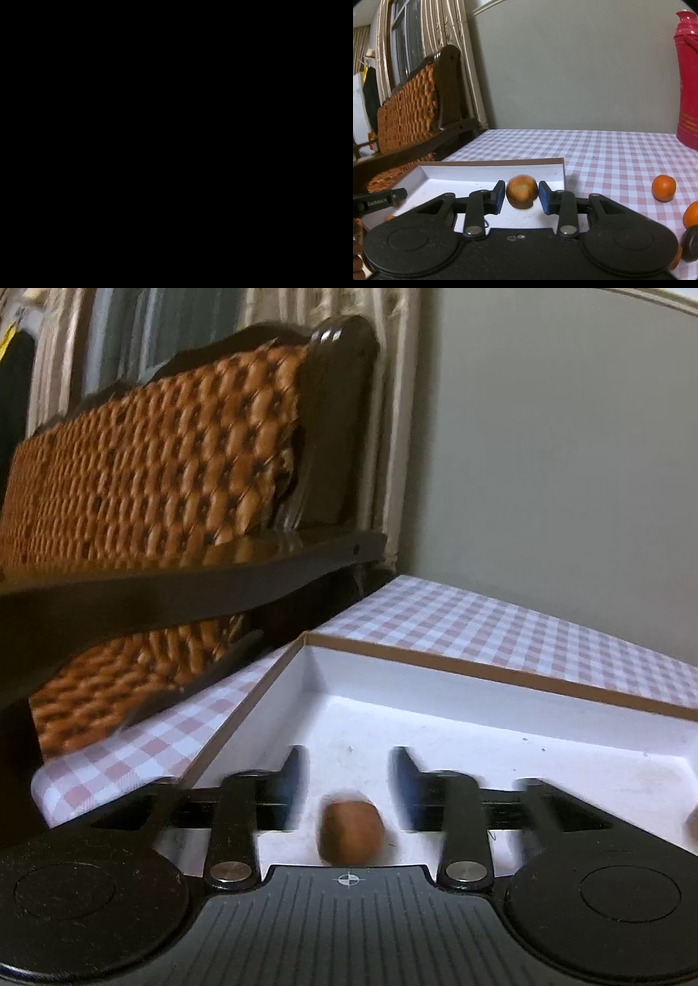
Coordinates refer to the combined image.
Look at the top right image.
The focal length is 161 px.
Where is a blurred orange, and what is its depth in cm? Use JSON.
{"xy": [522, 191], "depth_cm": 12.5}
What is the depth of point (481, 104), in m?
0.637
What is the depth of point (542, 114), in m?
0.562
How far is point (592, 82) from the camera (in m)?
0.430
